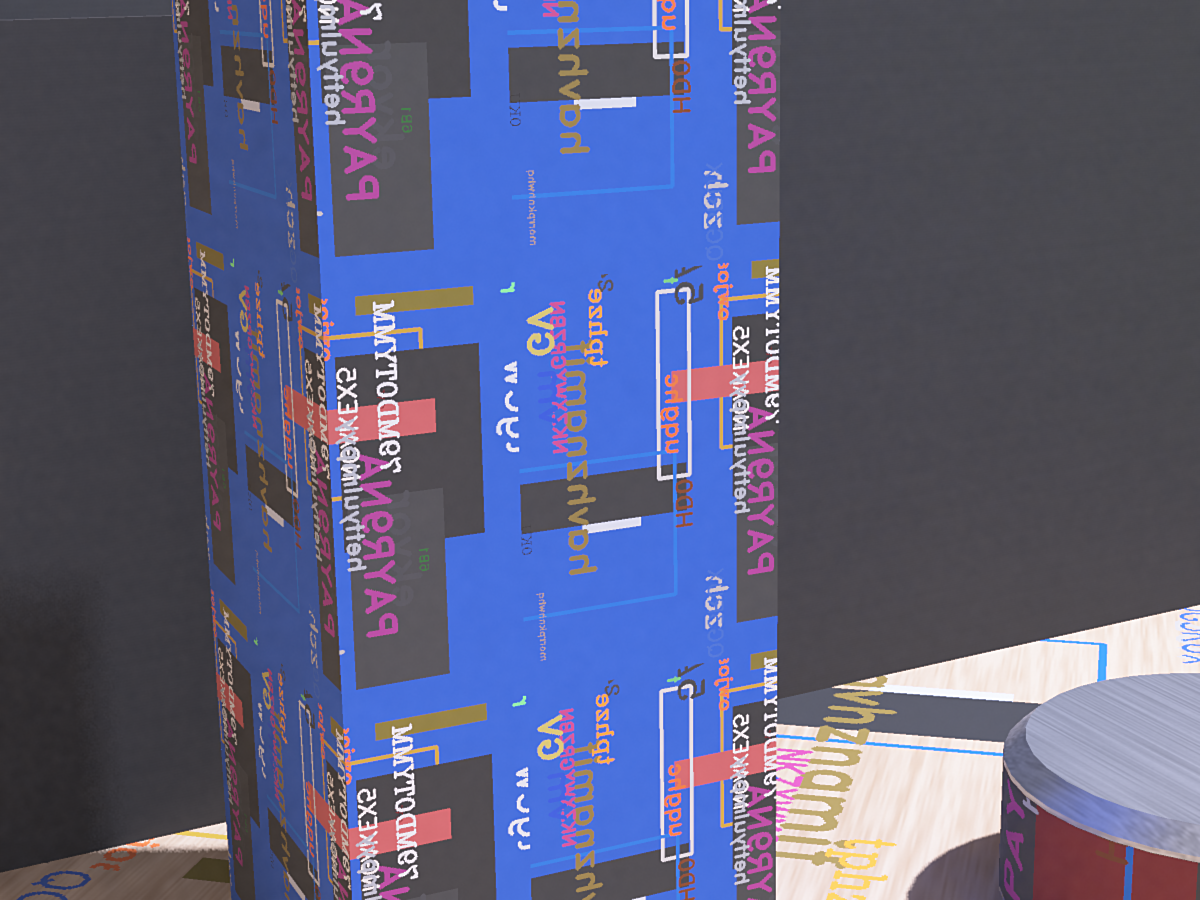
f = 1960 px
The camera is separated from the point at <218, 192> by 32.3 centimetres.
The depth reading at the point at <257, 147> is 29.9 centimetres.
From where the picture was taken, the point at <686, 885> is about 32.7 centimetres away.
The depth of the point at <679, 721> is 31.9 centimetres.
